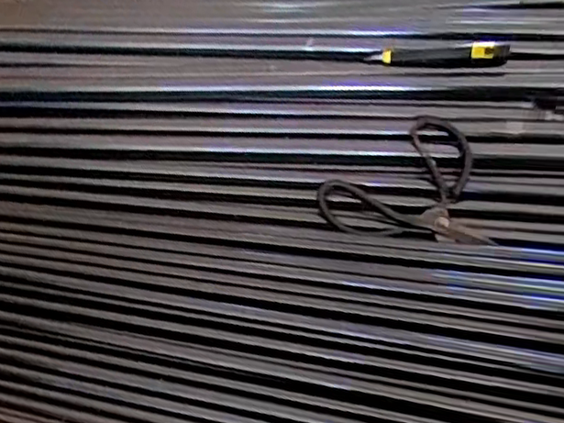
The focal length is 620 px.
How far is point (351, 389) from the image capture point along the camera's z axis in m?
0.463

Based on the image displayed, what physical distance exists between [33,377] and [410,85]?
19.07 inches

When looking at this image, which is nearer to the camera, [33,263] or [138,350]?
[138,350]

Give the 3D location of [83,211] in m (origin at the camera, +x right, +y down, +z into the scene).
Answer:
(-0.199, 0.000, 0.614)

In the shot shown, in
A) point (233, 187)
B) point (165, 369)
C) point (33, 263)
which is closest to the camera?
point (165, 369)

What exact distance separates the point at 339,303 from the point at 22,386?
0.262 meters

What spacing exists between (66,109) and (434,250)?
0.454 m

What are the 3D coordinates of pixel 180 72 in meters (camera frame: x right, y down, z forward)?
(-0.121, -0.165, 0.730)

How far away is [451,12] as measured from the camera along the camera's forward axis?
0.769 m

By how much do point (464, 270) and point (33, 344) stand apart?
366mm

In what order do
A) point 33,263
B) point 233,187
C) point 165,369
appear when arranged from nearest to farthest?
point 165,369
point 33,263
point 233,187

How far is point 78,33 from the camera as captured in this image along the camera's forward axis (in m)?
0.776

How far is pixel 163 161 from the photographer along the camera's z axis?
0.661 meters

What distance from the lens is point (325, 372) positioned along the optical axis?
47.5 cm

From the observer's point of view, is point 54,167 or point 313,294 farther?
point 54,167

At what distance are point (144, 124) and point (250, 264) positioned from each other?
25.3cm

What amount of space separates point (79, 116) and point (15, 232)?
0.191 metres

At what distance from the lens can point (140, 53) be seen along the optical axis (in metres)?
0.752

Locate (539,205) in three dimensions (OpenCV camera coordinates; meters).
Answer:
(0.256, -0.006, 0.628)

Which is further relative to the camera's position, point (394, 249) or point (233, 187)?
point (233, 187)

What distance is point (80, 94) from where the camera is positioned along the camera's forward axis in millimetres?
727

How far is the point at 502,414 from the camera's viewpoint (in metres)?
0.448

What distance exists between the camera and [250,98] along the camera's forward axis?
2.318ft
